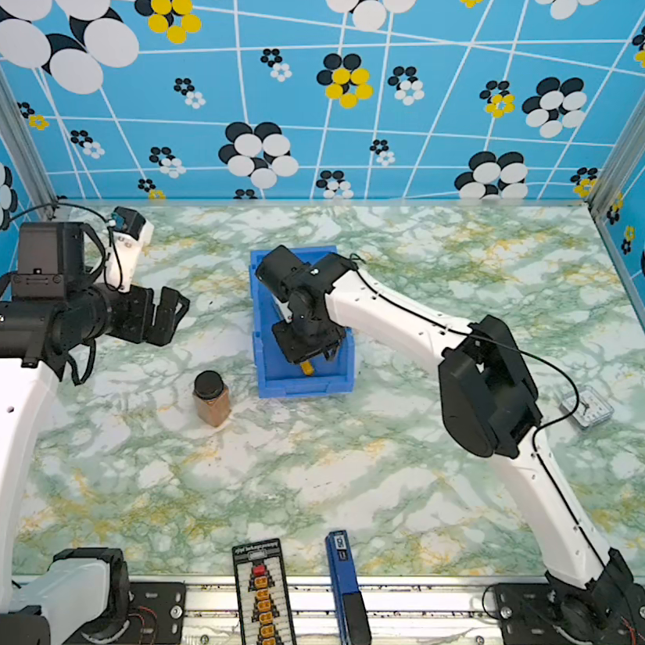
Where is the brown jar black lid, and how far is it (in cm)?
(212, 395), 84.9 cm
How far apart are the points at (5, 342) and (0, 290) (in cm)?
8.5
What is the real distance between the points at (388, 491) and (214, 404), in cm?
28.9
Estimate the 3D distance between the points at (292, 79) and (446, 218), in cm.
43.5
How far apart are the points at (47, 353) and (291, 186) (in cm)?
81.6
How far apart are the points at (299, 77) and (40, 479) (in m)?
0.793
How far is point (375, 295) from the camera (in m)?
0.679
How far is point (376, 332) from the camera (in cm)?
68.2
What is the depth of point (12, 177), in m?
1.141
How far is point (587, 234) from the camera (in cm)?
116.8
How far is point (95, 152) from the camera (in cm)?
117.2
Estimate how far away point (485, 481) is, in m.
0.865
